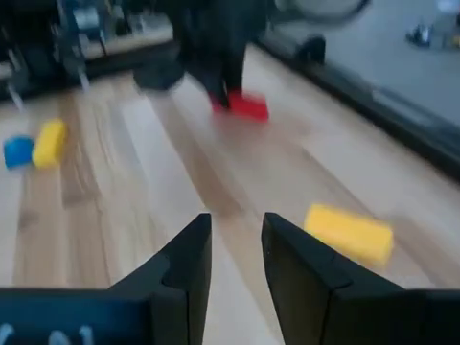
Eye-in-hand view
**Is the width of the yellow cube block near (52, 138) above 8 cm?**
no

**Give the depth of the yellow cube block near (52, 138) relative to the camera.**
~38.8 cm

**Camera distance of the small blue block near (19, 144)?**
~37.8 cm

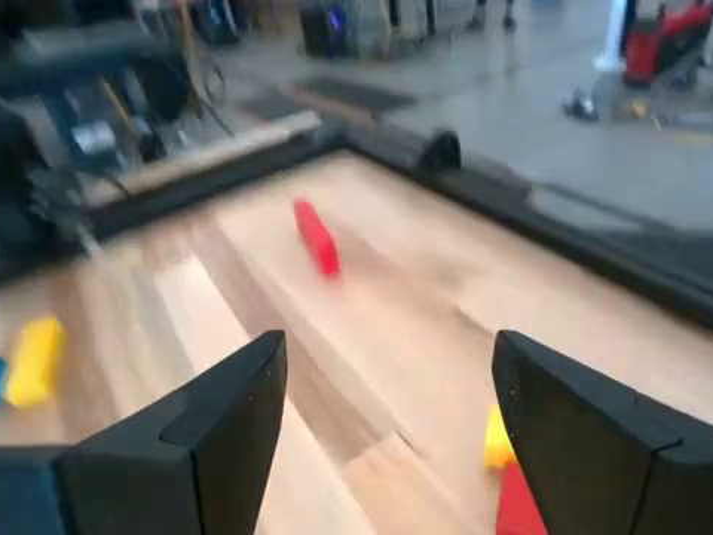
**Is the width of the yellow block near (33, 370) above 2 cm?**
yes

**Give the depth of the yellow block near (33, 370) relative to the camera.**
~33.6 cm

